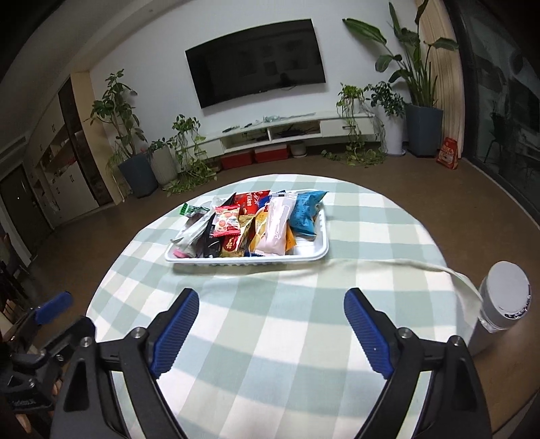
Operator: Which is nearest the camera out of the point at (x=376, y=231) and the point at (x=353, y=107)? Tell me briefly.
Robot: the point at (x=376, y=231)
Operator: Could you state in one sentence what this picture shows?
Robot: The picture shows a living space in which a gripper faces a checked table bearing a tray of colourful packets.
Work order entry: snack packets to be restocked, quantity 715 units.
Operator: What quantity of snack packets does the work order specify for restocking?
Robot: 715 units.
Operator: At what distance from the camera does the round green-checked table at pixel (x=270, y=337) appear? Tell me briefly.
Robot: 210mm from the camera.
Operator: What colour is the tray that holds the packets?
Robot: The tray is white.
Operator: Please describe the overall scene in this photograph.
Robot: A white tray filled with assorted snack packets stands on a table covered with a pale checked cloth, and dark gripper fingers are visible in the foreground. Behind the table, a television is mounted on a white wall above a long, low white unit. Several potted plants stand around the room on a brown floor.
